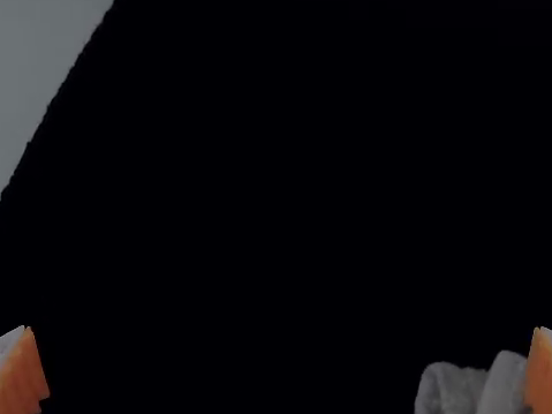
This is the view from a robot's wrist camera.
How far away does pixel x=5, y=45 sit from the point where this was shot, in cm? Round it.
47
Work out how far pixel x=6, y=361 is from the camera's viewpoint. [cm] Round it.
11
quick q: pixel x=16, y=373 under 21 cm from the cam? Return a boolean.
True
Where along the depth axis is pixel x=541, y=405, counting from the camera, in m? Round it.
0.11
